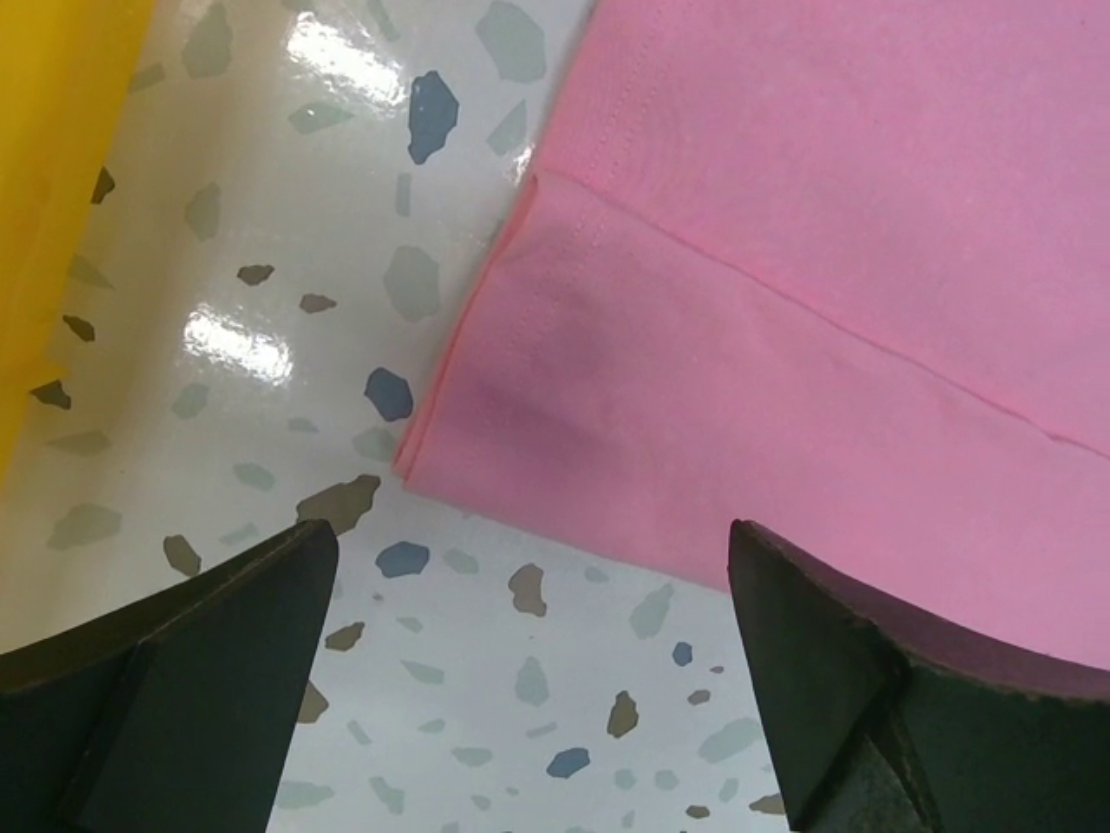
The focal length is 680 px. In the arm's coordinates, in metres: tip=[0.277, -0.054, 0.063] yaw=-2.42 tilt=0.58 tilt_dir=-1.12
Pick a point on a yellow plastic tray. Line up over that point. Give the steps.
Yellow plastic tray: pixel (66, 51)
Going straight down, the gripper lands at: (503, 453)
Offset right in the image ≈ -0.073 m
Offset up in the image ≈ 0.091 m
Image right, in the arm's axes = (cos(yaw), sin(yaw)) = (cos(-2.42), sin(-2.42)) = (-0.751, -0.661)
Image up, in the arm's axes = (-sin(yaw), cos(yaw)) = (0.661, -0.751)
Move = offset right · image right + offset up · image up = -0.073 · (-0.751, -0.661) + 0.091 · (0.661, -0.751) = (0.115, -0.020) m
Goal = tip + move = (0.277, -0.054) + (0.115, -0.020) = (0.392, -0.074) m
Distance to move = √(0.115² + (-0.020)²) = 0.117 m
Lined up already (within 0.02 m)? 0.117 ≥ 0.02, so no
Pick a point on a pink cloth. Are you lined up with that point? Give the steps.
Pink cloth: pixel (791, 294)
Going straight down, the gripper lands at: (503, 453)
Offset right in the image ≈ 0.087 m
Offset up in the image ≈ 0.046 m
Image right, in the arm's axes = (cos(yaw), sin(yaw)) = (cos(-2.42), sin(-2.42)) = (-0.751, -0.661)
Image up, in the arm's axes = (-sin(yaw), cos(yaw)) = (0.661, -0.751)
Move = offset right · image right + offset up · image up = 0.087 · (-0.751, -0.661) + 0.046 · (0.661, -0.751) = (-0.035, -0.092) m
Goal = tip + move = (0.277, -0.054) + (-0.035, -0.092) = (0.242, -0.146) m
Distance to move = √((-0.035)² + (-0.092)²) = 0.098 m
Lined up (within 0.02 m)? 0.098 ≥ 0.02, so no
